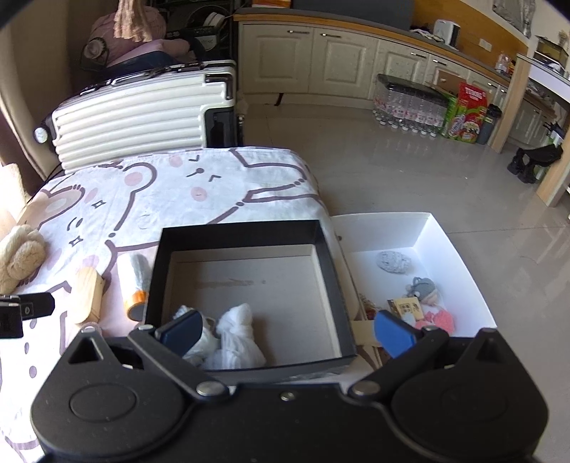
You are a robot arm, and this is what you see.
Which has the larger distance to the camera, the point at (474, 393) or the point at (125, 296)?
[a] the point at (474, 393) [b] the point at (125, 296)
b
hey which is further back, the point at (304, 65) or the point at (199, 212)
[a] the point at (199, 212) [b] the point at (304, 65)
b
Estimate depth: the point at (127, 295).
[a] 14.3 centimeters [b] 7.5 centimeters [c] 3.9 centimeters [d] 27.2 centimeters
d
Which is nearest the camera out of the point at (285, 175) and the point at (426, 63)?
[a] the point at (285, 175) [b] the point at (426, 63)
a
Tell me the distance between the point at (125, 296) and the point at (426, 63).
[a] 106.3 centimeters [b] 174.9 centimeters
b
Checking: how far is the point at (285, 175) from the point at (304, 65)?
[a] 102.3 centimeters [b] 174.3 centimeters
a
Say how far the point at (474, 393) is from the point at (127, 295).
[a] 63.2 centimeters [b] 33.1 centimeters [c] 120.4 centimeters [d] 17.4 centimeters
b
